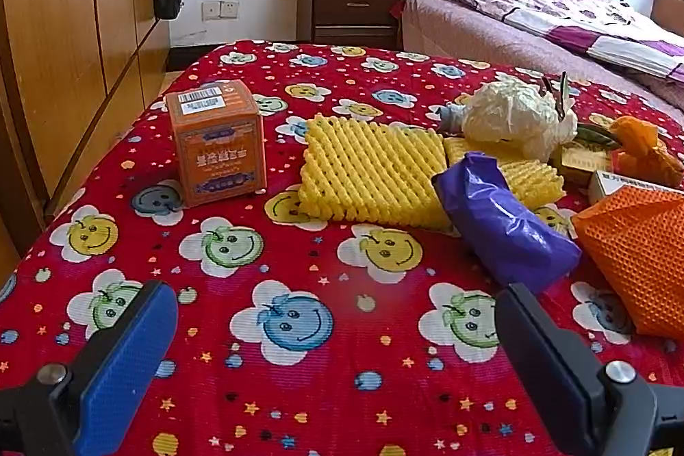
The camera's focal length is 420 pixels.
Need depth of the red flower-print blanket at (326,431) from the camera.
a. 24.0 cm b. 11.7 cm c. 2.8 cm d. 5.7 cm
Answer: b
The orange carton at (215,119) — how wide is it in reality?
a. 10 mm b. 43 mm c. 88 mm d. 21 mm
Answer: b
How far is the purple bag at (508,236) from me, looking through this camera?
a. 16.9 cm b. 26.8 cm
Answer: a
